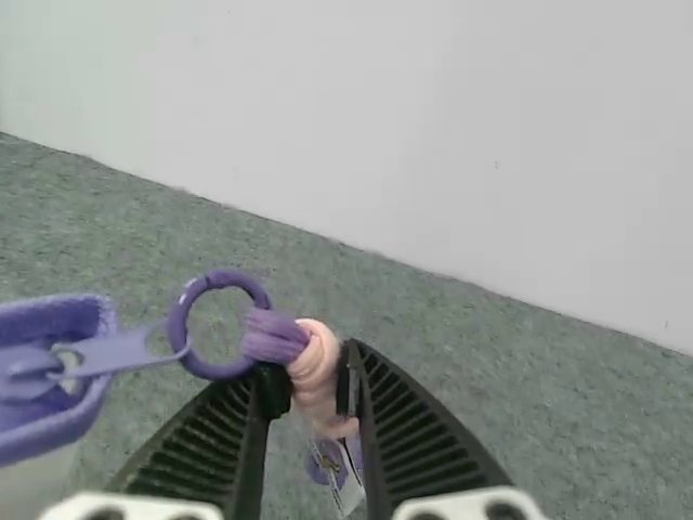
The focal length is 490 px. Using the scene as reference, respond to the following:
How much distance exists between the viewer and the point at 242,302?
0.385 metres

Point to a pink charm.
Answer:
[314, 368]

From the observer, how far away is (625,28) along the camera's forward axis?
0.366 meters

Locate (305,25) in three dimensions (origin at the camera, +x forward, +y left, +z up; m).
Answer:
(0.396, 0.041, 0.190)

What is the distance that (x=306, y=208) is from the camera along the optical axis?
490mm

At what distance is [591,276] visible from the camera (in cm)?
49.5

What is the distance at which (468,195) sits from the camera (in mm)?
459

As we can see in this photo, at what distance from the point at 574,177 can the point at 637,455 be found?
233 millimetres

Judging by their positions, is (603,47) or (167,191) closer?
(603,47)

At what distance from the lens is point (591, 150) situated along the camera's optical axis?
42.2cm

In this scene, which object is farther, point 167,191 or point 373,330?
point 167,191

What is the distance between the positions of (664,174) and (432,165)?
0.655 ft

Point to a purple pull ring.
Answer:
(217, 310)

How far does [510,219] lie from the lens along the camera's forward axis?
18.44 inches

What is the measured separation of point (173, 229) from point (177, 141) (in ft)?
0.313

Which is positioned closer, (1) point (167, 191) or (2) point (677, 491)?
(2) point (677, 491)

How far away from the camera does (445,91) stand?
0.409m

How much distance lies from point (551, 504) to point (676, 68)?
0.334 meters

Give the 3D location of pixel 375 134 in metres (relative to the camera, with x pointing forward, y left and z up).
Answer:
(0.438, -0.016, 0.113)
